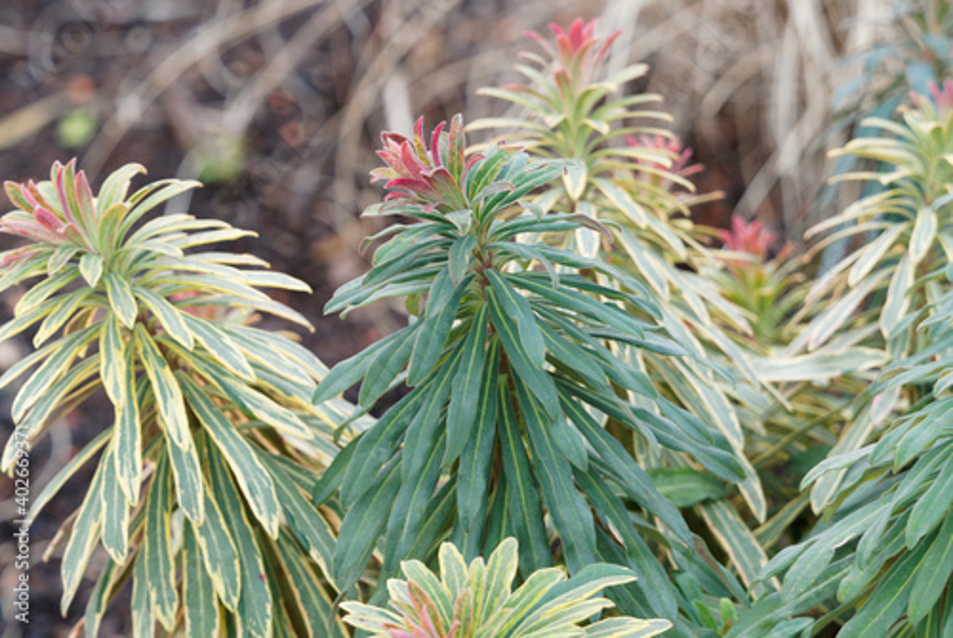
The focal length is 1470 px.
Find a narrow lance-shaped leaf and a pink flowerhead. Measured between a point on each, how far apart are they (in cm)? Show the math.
Narrow lance-shaped leaf: pixel (237, 458), depth ≈ 61.7 cm
Pink flowerhead: pixel (425, 166), depth ≈ 55.7 cm
Offset in the image plane ≈ 14.2 cm
Depth offset = 61.7 - 55.7 = 6.0 cm
Distance = sqrt(offset in the image plane^2 + depth offset^2) = sqrt(14.2^2 + 6.0^2) = 15.4 cm
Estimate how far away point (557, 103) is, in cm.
73.4
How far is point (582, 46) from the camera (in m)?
0.72
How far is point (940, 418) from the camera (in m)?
0.52
